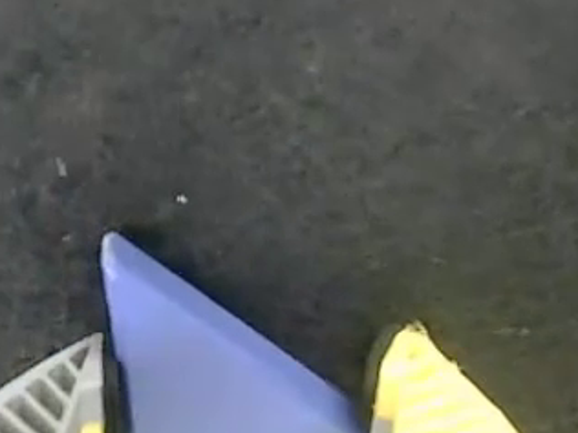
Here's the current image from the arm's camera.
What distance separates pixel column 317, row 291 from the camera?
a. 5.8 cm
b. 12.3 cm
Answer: b. 12.3 cm
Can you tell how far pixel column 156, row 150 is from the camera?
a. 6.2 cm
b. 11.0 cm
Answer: b. 11.0 cm
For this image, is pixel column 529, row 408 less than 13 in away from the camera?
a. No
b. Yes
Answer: b. Yes
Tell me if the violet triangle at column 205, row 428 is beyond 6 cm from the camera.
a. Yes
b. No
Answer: a. Yes
